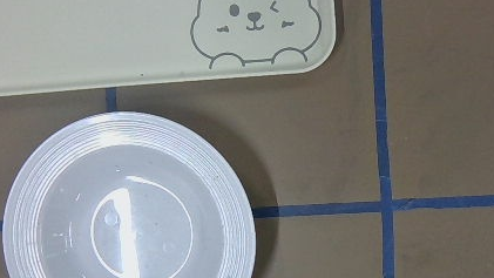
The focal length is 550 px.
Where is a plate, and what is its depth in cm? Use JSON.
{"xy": [128, 236], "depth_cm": 50.3}
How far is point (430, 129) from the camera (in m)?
0.487
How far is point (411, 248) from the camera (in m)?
0.495
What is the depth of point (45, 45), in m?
0.498
